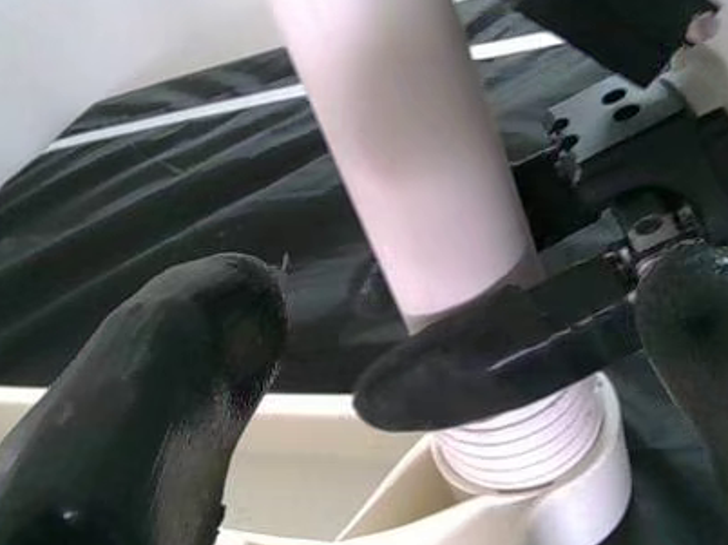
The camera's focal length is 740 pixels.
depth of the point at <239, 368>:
8.7 centimeters
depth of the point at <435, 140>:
15.0 centimeters
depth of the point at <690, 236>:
15.0 centimeters
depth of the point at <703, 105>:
14.6 centimeters
